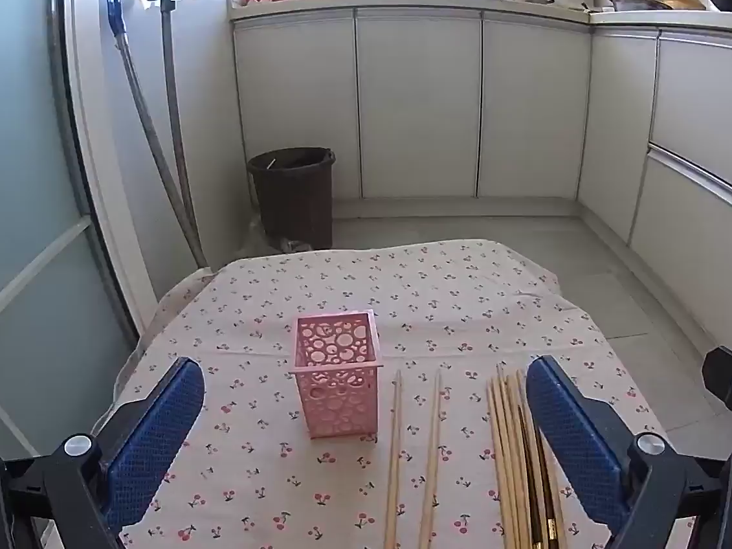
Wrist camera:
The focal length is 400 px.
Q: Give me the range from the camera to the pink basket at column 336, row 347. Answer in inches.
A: 14.8 inches
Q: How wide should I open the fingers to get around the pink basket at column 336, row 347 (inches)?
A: 2.6 inches
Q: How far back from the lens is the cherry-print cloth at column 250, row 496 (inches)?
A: 11.6 inches
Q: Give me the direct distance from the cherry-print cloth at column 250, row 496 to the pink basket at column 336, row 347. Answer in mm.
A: 166 millimetres
